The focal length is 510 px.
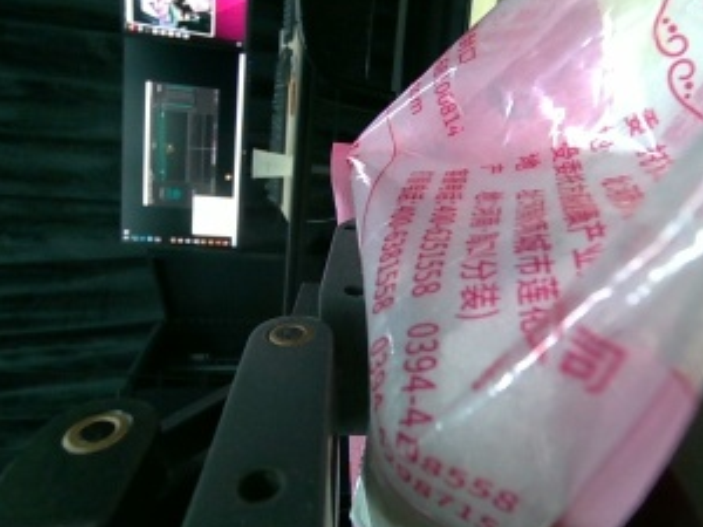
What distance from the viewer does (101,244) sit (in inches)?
83.00

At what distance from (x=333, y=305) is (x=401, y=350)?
21mm

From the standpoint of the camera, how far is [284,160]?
134.9cm

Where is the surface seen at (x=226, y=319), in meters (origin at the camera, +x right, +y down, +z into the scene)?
(-0.465, 0.211, 1.968)

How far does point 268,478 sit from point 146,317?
2.276 metres

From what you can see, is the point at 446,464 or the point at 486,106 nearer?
the point at 446,464

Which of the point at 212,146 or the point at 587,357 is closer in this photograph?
the point at 587,357

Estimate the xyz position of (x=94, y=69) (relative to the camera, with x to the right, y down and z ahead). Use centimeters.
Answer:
(-96.5, -73.8, 200.5)

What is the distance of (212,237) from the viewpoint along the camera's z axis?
1.839 meters

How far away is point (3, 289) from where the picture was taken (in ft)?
6.930

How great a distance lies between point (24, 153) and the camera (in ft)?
6.671

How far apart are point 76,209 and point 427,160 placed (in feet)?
7.398

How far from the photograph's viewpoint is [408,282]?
0.273ft

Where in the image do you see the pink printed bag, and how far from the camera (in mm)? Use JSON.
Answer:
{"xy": [556, 268], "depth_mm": 71}

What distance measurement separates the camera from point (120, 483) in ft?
0.182

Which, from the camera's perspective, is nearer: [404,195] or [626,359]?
[626,359]

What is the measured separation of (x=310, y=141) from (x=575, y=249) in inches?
50.06

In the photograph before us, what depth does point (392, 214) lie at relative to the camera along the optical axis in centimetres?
9.7
